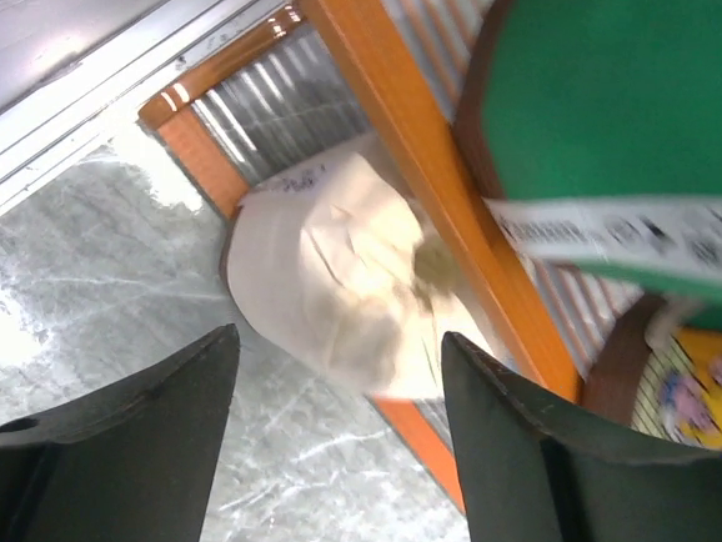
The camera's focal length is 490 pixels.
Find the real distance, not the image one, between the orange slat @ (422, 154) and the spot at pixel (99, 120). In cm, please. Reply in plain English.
Around 19 centimetres, point to point.
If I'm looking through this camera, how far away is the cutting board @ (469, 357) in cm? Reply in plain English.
This photo doesn't show any cutting board.
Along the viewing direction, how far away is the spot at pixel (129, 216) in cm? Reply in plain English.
Looks like 26 centimetres.
